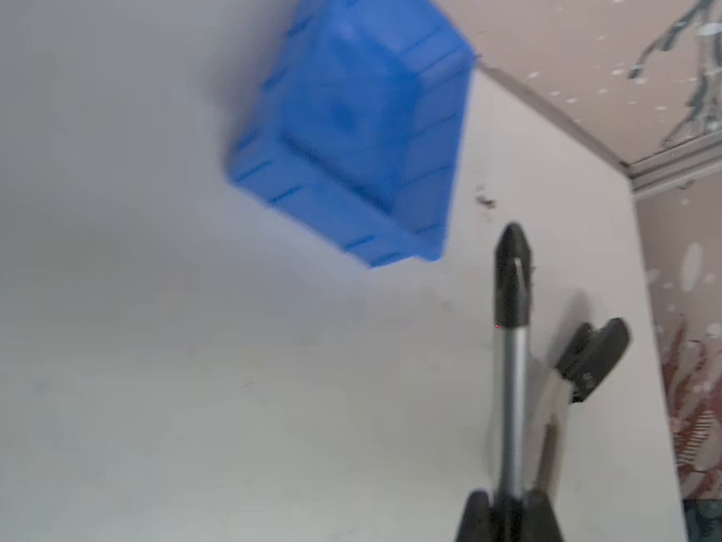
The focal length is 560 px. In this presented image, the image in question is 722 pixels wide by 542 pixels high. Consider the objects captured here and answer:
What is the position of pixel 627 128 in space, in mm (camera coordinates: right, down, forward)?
(369, -185, 706)

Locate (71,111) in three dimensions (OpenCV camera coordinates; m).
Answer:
(-0.136, -0.076, 0.313)

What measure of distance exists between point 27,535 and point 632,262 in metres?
0.640

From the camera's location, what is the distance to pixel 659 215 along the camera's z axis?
0.775 metres

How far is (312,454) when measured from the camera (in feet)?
1.160

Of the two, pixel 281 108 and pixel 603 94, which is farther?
pixel 603 94

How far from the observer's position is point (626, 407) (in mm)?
590

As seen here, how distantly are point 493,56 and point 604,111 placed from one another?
0.191 meters

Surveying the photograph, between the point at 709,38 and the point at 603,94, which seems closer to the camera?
the point at 709,38

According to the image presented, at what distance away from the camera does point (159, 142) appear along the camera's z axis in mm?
337

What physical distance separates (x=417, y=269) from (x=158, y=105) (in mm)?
201

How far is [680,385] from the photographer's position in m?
0.709

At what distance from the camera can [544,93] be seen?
657 mm

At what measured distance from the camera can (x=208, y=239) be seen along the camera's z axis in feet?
1.121

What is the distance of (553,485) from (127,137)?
364 millimetres

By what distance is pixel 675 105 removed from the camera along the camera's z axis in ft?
2.138

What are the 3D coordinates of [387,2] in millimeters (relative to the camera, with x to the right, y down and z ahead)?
(22, -196, 426)

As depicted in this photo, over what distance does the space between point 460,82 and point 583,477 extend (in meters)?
0.354

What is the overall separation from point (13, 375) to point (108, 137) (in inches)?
4.38

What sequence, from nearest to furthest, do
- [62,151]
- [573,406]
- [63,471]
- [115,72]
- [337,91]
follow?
[63,471], [62,151], [115,72], [337,91], [573,406]

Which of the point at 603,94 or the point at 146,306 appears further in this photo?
the point at 603,94

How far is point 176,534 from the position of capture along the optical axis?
0.305 metres

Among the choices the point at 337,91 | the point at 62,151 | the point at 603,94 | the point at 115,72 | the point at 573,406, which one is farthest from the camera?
the point at 603,94
